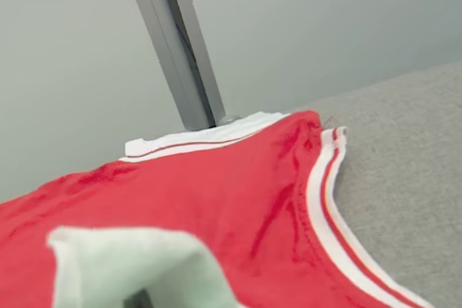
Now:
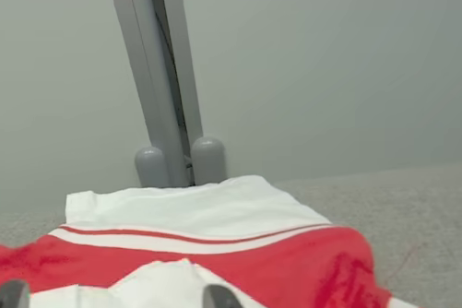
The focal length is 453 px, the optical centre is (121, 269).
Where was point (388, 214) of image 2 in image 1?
[340, 106]
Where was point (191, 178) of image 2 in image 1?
hidden
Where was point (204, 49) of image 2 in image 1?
[216, 43]
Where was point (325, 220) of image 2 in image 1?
[298, 117]
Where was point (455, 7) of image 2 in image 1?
out of view
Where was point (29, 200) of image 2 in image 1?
hidden
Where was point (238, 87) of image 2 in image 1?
[247, 69]
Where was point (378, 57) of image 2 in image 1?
[356, 27]
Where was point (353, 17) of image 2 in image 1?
[329, 0]
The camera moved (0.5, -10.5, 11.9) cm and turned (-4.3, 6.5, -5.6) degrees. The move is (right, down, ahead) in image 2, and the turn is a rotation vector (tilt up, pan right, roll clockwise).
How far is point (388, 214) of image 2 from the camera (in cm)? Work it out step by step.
Same point in image 1: (340, 106)
Lens distortion: small
Corrected for the turn = (340, 106) rotated by (4.3, -6.5, 5.6) degrees = (301, 95)
Shift in y = 95 - 214 = -119 px
Pixels from centre = 95 - 269 = -174 px
Depth = (focal length * move down - pixels from centre * move ahead) / shift = (453 * (-10.5) - (-174) * 11.9) / (-119) = (-4756.5 - (-2070.6)) / (-119) = -2685.9 / (-119) = 22.6 cm
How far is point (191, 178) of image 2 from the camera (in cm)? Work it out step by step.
Same point in image 1: hidden, so can't triangulate
Depth: about 57.5 cm
